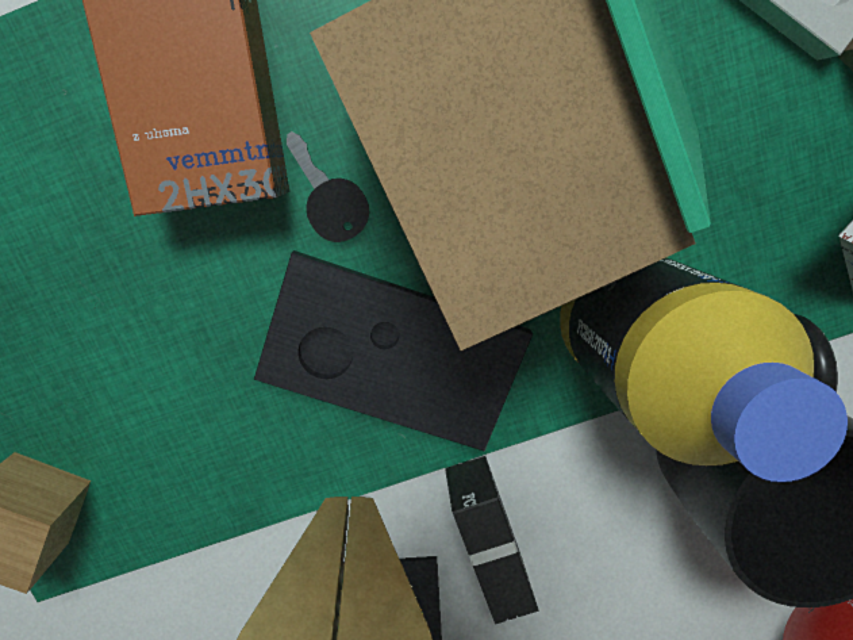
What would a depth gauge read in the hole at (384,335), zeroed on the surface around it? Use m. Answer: Roughly 0.006 meters.
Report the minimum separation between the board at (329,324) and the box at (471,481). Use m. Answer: Roughly 0.006 meters.
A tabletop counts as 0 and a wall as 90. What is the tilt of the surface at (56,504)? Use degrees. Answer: Roughly 90 degrees.
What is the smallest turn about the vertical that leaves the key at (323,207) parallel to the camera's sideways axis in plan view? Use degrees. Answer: Roughly 51 degrees.
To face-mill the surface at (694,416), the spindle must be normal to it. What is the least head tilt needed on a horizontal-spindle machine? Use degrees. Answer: Roughly 35 degrees.
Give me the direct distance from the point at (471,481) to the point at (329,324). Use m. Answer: Roughly 0.096 meters.
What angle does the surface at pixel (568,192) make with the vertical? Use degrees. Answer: Roughly 90 degrees.
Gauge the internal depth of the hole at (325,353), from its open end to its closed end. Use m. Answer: Roughly 0.006 meters.
